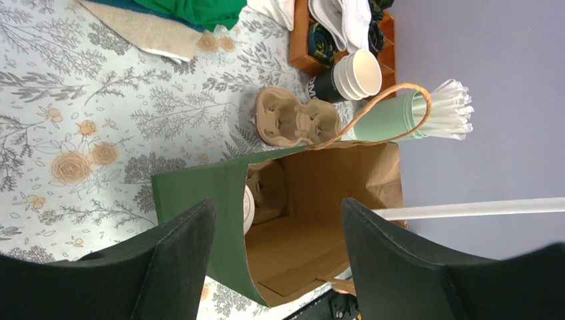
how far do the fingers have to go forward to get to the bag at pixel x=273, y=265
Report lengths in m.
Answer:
0.028 m
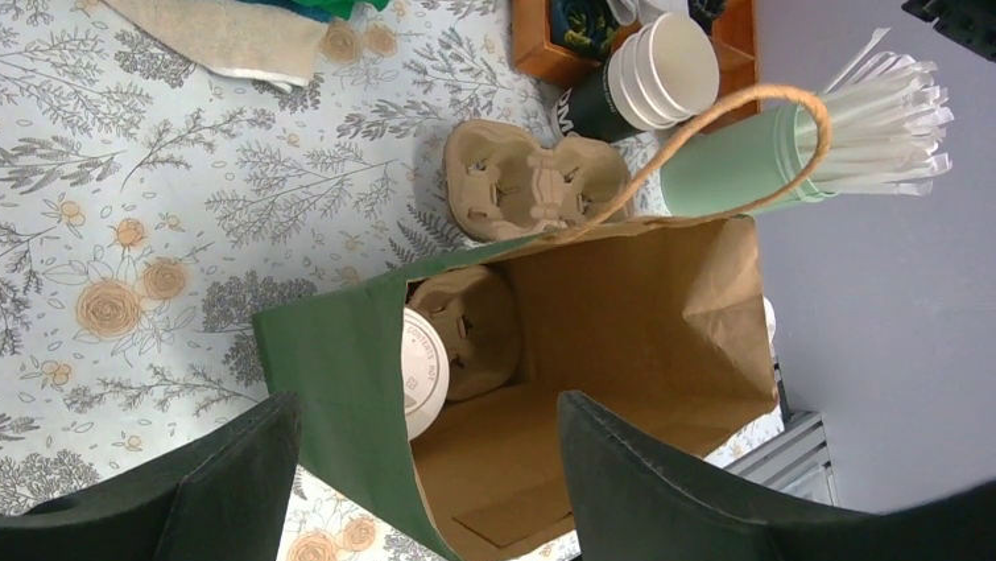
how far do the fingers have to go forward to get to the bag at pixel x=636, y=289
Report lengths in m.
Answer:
0.174 m
